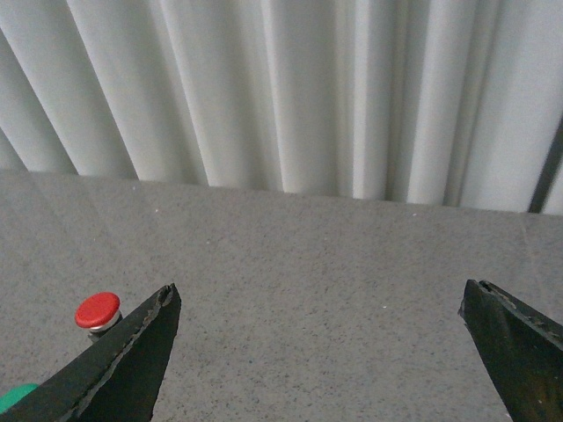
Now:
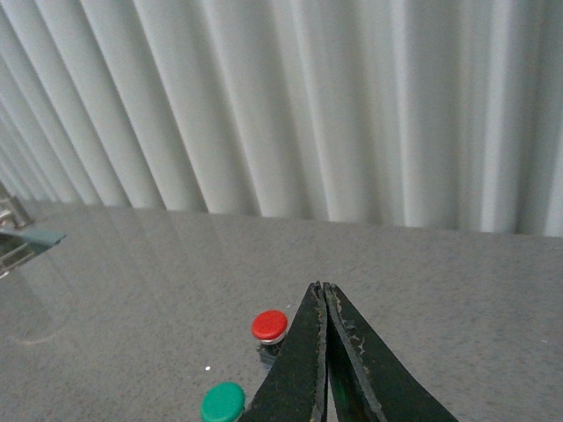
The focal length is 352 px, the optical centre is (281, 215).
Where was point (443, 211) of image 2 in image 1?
[320, 177]
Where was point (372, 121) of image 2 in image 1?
[247, 78]
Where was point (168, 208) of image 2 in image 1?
[28, 169]
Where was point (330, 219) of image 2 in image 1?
[210, 183]
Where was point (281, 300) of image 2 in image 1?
[140, 274]
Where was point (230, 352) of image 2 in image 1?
[69, 337]
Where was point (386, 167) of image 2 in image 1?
[264, 129]
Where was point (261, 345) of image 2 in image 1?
[90, 332]
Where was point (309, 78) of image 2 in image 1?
[170, 22]
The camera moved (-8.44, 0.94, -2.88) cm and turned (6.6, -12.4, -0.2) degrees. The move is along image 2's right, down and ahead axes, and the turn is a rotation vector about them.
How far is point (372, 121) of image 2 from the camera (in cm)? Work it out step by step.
In image 1: (247, 78)
Lens distortion: small
Without the rotation = (247, 78) rotated by (-6.6, 12.4, 0.2) degrees = (324, 123)
Shift in x = 324 − 372 = -48 px
Pixels from centre = 324 − 281 = 43 px
Depth = (focal length × move right − pixels from centre × move ahead) / shift = (352 × (-8.44) − 43 × (-2.88)) / (-48) = (-2970.88 − (-123.84)) / (-48) = -2847.04 / (-48) = 59.3 cm
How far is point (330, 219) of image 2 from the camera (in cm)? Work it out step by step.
In image 1: (210, 183)
Lens distortion: small
Without the rotation = (210, 183) rotated by (-6.6, 12.4, 0.2) degrees = (287, 224)
Shift in x = 287 − 330 = -43 px
Pixels from centre = 287 − 281 = 6 px
Depth = (focal length × move right − pixels from centre × move ahead) / shift = (352 × (-8.44) − 6 × (-2.88)) / (-43) = (-2970.88 − (-17.28)) / (-43) = -2953.6 / (-43) = 68.7 cm
